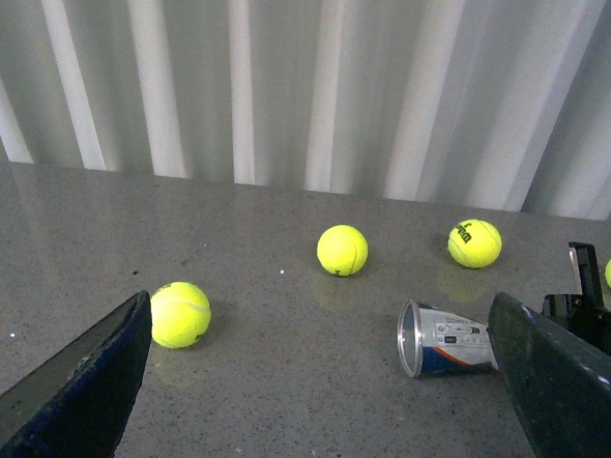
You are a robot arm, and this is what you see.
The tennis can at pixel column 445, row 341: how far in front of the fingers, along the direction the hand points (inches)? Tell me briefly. Around 7.6 inches forward.
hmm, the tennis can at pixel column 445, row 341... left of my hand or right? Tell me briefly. Right for the tennis can at pixel column 445, row 341.
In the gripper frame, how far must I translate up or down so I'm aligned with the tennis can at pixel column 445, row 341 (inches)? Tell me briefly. About 8.3 inches down.
